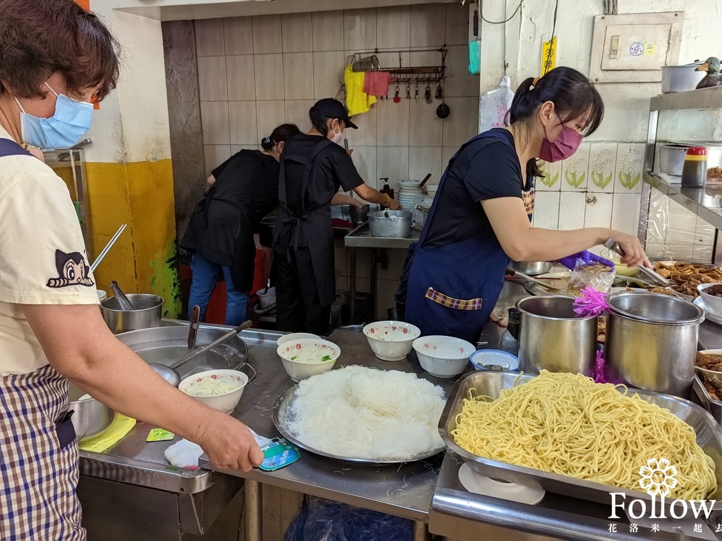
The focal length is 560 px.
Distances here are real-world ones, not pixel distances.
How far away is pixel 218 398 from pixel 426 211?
2.75m

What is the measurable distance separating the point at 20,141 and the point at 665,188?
2.41 metres

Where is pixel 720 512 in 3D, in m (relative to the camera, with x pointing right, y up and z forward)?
(0.67, -0.45, 1.03)

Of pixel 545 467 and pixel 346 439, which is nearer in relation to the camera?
pixel 545 467

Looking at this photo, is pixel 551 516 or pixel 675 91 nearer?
pixel 551 516

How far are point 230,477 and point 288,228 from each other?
8.61 feet

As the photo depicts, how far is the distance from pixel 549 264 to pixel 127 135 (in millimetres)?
3025

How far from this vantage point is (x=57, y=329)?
39.6 inches

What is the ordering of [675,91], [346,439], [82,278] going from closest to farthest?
[82,278]
[346,439]
[675,91]

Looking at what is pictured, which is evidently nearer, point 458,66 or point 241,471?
point 241,471

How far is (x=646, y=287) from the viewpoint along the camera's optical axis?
241 cm

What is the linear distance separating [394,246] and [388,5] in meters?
1.81

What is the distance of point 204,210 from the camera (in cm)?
406

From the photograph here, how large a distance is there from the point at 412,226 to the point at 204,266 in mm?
1591

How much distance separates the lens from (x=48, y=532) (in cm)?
115

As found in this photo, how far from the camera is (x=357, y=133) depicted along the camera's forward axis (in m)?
4.91

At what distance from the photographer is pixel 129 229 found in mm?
4126

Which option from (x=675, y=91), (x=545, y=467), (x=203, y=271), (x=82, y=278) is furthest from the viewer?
(x=203, y=271)

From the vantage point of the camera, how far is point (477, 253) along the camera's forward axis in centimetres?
219

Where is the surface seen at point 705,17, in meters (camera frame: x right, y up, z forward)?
(1.80, 1.33, 2.89)

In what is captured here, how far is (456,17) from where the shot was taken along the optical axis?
444 centimetres

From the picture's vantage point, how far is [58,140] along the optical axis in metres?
1.32

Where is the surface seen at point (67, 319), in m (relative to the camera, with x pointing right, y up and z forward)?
(-0.53, -0.09, 1.01)
